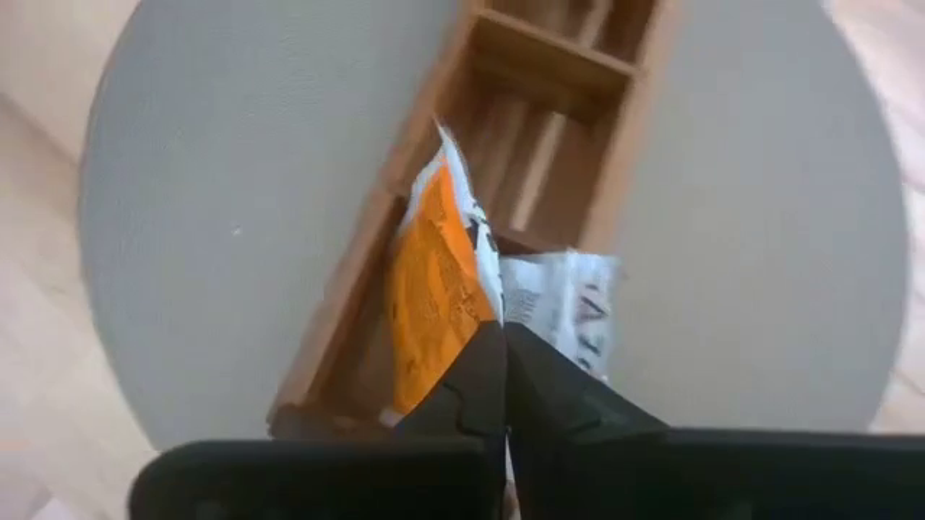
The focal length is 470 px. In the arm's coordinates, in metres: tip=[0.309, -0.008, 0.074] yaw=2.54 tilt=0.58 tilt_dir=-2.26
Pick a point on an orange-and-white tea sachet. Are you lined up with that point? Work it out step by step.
Orange-and-white tea sachet: at (432, 289)
Spot straight below the gripper: (470, 352)
Error right in the picture ≈ -0.017 m
Error up in the picture ≈ 0.015 m
Picture right, in the arm's axes = (cos(yaw), sin(yaw)) = (cos(2.54), sin(2.54)) = (-0.824, 0.566)
Picture up, in the arm's axes = (-sin(yaw), cos(yaw)) = (-0.566, -0.824)
Move = error right * picture right + error up * picture up = -0.017 * (-0.824, 0.566) + 0.015 * (-0.566, -0.824) = (0.006, -0.022) m
Target = tip + move = (0.309, -0.008) + (0.006, -0.022) = (0.315, -0.030) m
Distance to move = sqrt(0.006^2 + (-0.022)^2) = 0.023 m
Lined up (within 0.02 m)? 0.023 >= 0.02, so no
